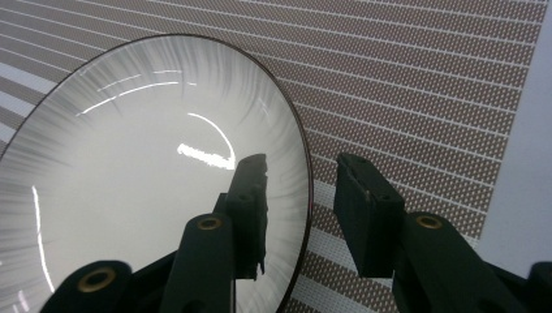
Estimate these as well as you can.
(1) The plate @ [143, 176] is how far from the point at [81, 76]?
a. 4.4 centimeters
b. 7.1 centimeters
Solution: b
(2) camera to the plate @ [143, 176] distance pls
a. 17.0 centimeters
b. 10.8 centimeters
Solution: a
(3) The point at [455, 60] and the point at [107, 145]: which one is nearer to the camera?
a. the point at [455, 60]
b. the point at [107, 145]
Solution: a
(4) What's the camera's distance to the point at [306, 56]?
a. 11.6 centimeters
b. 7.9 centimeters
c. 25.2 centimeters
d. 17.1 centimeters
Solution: d
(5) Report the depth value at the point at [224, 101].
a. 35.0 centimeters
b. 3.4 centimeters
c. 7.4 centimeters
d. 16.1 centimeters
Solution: d
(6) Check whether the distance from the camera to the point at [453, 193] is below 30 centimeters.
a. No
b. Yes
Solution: b
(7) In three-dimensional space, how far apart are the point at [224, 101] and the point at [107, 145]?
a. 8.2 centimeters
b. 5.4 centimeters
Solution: a
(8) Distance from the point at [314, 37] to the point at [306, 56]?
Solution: 1.4 centimeters
